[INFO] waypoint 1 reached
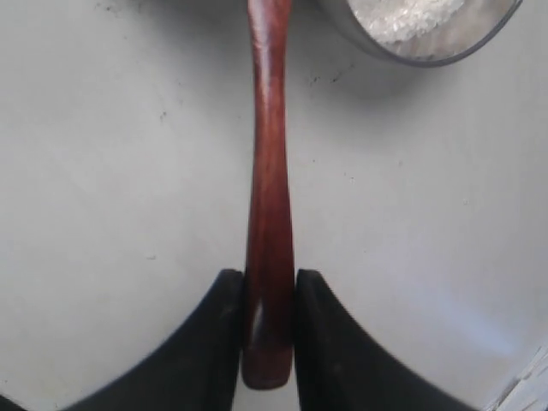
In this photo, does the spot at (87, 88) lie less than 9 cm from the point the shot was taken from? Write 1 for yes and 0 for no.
0

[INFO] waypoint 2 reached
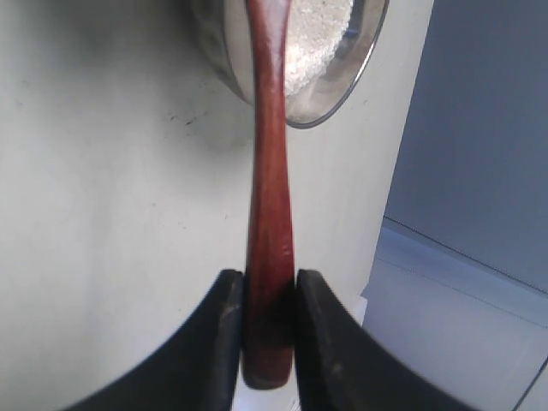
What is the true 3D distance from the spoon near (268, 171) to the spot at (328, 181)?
~36.3 cm

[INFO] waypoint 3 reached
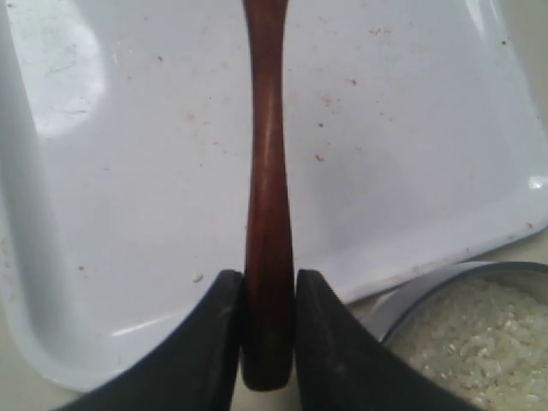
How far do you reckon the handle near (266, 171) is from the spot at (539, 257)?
~18.4 cm

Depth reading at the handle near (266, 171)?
~10.8 cm

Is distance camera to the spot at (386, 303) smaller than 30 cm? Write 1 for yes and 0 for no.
1

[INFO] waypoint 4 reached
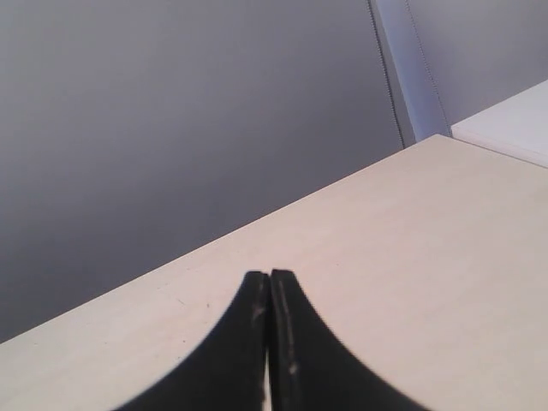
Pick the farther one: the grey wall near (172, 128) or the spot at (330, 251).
the grey wall near (172, 128)

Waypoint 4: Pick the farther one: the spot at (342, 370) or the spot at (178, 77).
the spot at (178, 77)

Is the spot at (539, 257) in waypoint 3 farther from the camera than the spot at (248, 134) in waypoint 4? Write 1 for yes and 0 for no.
0

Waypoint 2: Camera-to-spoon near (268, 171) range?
~10.9 cm

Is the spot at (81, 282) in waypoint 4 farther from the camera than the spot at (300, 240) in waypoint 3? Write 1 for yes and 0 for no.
1

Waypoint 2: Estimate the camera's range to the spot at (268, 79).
~11.2 cm

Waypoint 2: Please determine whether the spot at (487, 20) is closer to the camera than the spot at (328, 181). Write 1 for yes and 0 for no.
0

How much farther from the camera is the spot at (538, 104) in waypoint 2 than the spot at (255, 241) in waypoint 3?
67.4 cm

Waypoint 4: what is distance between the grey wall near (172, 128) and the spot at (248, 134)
~16.8 cm

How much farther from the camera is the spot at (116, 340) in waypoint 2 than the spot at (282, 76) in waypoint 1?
15.0 cm

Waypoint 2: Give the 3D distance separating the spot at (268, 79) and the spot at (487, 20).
~80.3 cm

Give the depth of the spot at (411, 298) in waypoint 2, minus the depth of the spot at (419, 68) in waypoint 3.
90.7 cm

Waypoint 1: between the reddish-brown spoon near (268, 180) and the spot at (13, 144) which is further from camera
the spot at (13, 144)

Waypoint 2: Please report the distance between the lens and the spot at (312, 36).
~25.0 cm

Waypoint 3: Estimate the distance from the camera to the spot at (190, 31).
~19.3 cm

